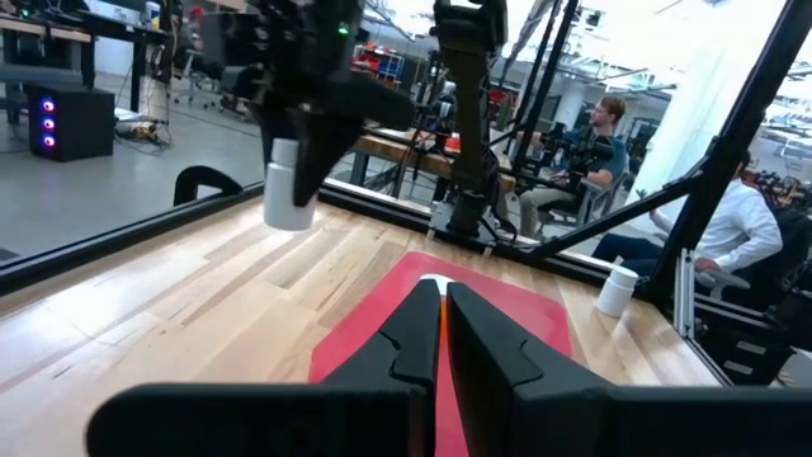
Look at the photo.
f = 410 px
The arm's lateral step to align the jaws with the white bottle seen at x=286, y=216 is 111 millimetres to the left.
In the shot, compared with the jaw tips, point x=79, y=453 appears lower.
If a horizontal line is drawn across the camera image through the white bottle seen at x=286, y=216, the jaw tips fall below it.
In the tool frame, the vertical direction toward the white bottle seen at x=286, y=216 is down.
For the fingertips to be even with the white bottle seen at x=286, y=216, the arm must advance 222 millimetres.
